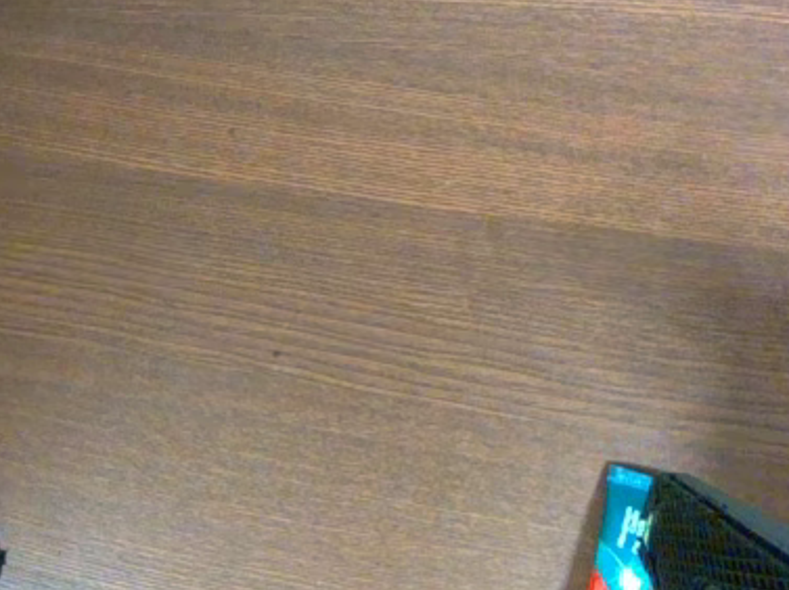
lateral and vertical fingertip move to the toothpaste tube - 14 centimetres right / 20 centimetres down
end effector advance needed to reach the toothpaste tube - 15 centimetres
